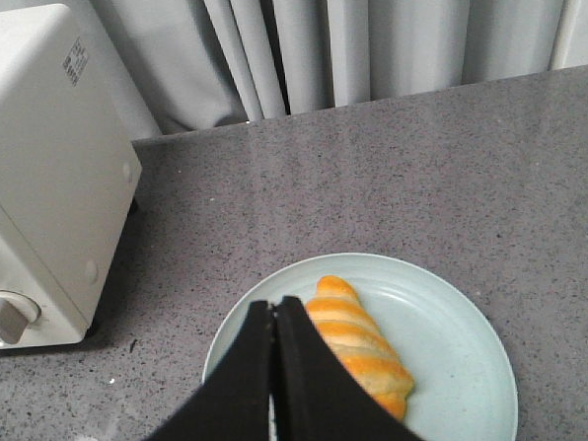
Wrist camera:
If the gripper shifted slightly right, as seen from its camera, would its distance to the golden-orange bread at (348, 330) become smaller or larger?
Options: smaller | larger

smaller

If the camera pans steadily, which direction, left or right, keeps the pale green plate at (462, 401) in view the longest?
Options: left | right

right

